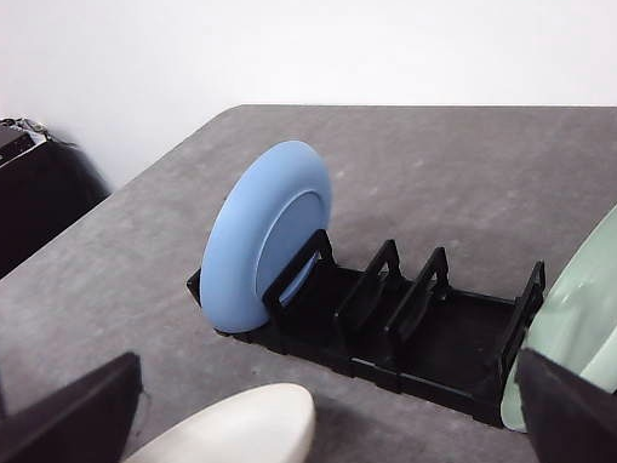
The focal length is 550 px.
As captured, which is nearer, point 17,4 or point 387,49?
point 387,49

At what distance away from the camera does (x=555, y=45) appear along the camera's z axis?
0.69 m

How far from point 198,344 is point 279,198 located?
0.23 meters

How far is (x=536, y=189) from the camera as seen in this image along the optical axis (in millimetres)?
619

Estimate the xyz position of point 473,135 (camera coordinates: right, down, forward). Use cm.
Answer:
(22.8, -13.3, 75.2)

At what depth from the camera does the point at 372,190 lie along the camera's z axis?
729mm

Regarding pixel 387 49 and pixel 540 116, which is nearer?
pixel 540 116

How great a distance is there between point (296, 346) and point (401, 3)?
527 mm

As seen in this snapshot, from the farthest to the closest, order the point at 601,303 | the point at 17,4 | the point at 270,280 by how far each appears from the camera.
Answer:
1. the point at 17,4
2. the point at 270,280
3. the point at 601,303

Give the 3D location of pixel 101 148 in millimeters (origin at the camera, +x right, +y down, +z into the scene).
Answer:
(-611, -245, 1654)

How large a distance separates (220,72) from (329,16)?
0.32 m

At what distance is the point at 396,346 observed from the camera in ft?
1.48

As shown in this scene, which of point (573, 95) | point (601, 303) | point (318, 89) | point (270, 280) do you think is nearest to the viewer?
point (601, 303)

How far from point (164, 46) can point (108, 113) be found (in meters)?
0.41

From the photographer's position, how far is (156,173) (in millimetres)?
1004

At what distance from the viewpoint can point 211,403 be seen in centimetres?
53.6

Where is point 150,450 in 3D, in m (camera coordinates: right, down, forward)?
(-0.121, 0.168, 0.425)

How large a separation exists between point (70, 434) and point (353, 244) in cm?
56.8

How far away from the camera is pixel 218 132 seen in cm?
106.2

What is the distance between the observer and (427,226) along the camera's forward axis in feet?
2.08

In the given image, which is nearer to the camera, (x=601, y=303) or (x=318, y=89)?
(x=601, y=303)

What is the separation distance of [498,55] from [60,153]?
1.40 metres

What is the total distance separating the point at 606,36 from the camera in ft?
2.13
